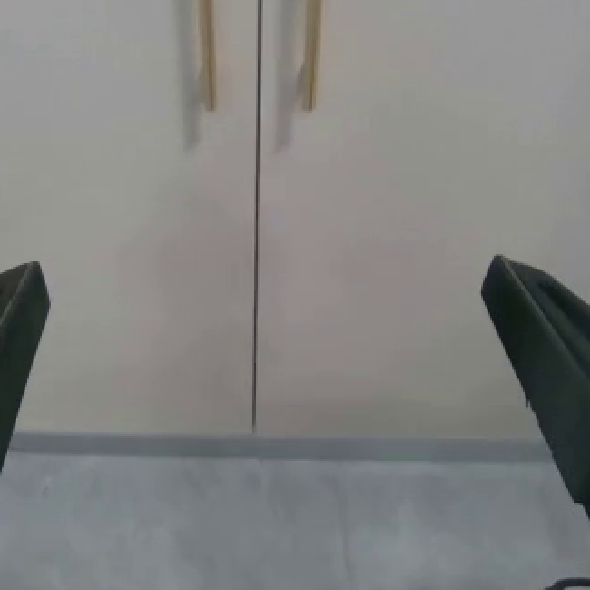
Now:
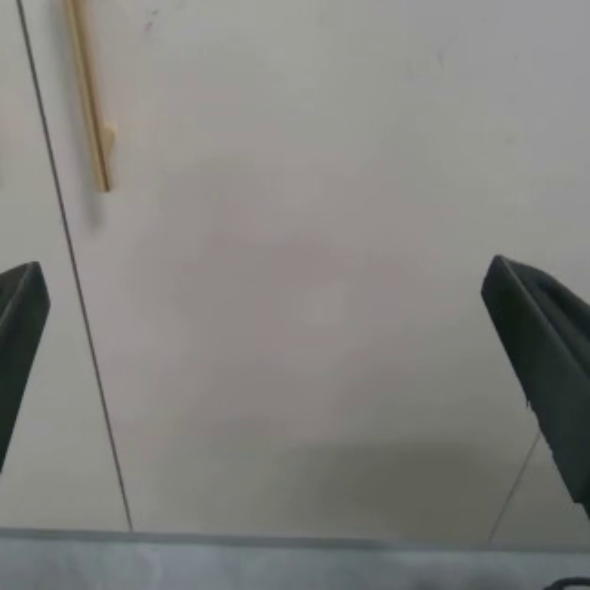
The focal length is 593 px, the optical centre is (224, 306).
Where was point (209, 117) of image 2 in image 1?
[394, 53]
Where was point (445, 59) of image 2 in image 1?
[578, 10]
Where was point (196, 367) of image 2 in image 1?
[338, 272]
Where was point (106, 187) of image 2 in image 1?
[306, 109]
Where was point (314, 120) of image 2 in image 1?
[473, 57]
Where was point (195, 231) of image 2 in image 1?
[363, 149]
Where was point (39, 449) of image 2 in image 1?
[183, 354]
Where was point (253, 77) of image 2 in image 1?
[434, 22]
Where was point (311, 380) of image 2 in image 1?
[429, 284]
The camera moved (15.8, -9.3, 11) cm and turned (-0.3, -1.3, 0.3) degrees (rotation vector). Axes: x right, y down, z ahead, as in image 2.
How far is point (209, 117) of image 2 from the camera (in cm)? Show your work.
Match in image 1: (394, 53)
Lens distortion: small
Corrected for the turn = (394, 53) rotated by (0.3, 1.3, -0.3) degrees = (408, 47)
Parallax in x = 408 − 209 = 199 px
Pixels from centre = 408 − 224 = 184 px
Depth = (focal length × move right − pixels from centre × move ahead) / parallax = (593 × 15.8 − 184 × 11) / 199 = (9369.4 − 2024) / 199 = 7345.4 / 199 = 36.9 cm
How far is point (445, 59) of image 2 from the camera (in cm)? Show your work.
Match in image 1: (578, 10)
Lens distortion: too large to triangulate
Depth by eye ≈ 33.5 cm
